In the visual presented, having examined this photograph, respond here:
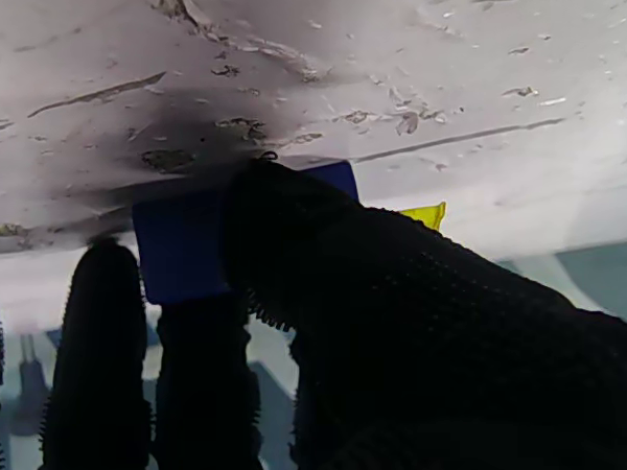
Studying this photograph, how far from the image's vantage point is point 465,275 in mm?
64

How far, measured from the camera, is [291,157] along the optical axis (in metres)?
0.088

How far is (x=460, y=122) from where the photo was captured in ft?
0.295

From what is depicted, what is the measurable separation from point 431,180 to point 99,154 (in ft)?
0.237

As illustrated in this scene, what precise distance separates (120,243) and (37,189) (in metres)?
0.038

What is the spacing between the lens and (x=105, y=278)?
10.2 centimetres

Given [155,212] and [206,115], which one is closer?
[206,115]

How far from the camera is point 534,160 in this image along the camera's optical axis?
0.125 metres

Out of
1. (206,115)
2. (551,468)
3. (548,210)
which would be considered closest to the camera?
(551,468)

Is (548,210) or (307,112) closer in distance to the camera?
(307,112)

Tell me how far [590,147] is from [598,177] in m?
0.037

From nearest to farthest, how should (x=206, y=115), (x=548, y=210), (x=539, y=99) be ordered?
(x=206, y=115) → (x=539, y=99) → (x=548, y=210)

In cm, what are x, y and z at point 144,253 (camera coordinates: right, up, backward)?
(-2.9, -0.3, -9.5)

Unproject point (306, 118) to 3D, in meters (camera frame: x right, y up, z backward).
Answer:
(-0.001, 0.015, -0.075)

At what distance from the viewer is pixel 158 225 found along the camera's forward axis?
3.73 inches

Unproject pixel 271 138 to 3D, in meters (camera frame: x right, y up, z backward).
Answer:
(-0.006, 0.013, -0.079)

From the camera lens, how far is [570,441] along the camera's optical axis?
0.049 metres

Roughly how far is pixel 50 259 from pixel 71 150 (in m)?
0.062

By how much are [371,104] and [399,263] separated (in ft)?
0.071

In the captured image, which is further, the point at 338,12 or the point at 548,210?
the point at 548,210

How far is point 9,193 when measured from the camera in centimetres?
7.7

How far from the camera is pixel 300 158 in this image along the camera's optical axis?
8.9 cm
